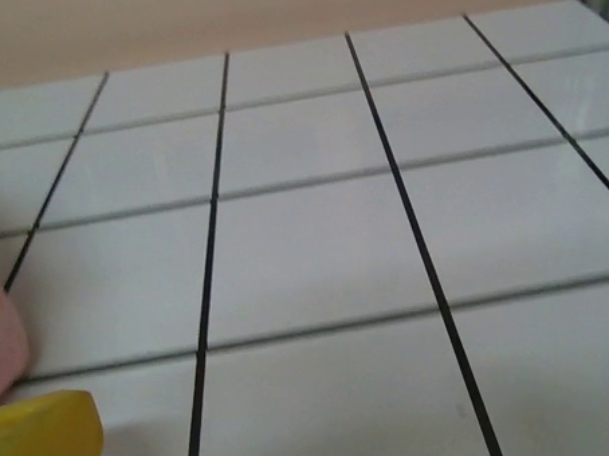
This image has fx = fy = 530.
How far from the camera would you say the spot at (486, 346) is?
It's roughly 0.197 meters from the lens.
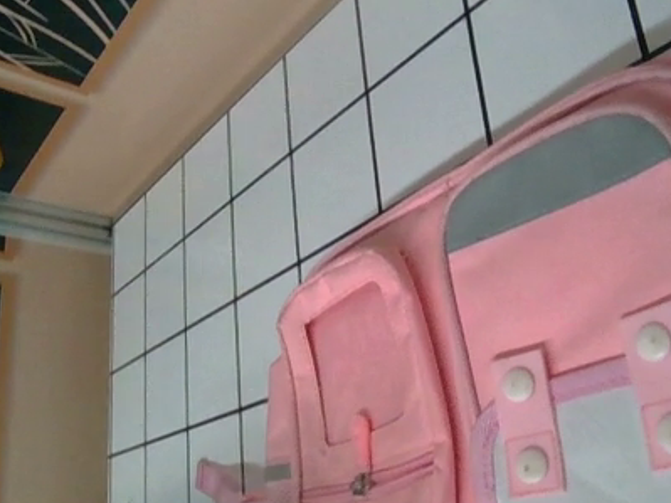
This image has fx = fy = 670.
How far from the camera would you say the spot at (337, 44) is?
It's roughly 0.549 meters from the lens.
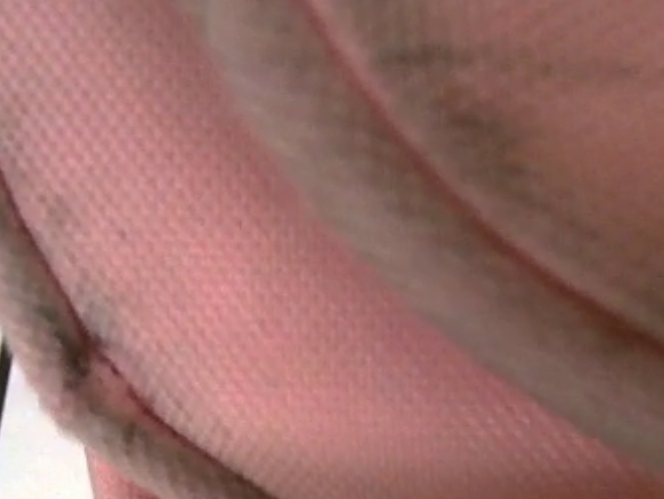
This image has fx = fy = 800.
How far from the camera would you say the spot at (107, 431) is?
It's roughly 0.069 meters from the lens.
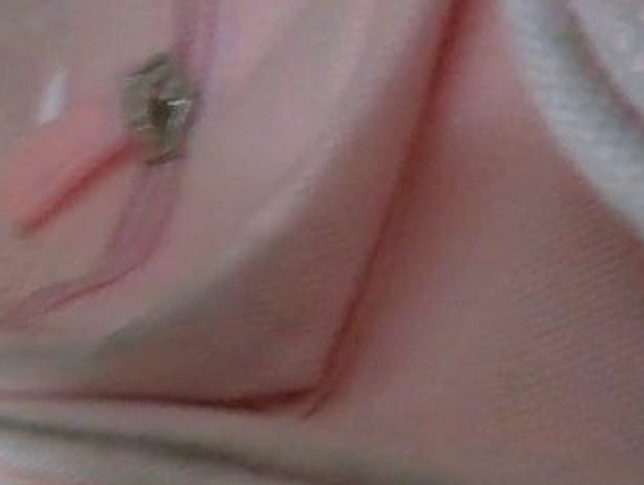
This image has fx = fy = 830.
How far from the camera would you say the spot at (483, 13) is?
It's roughly 0.107 meters from the lens.
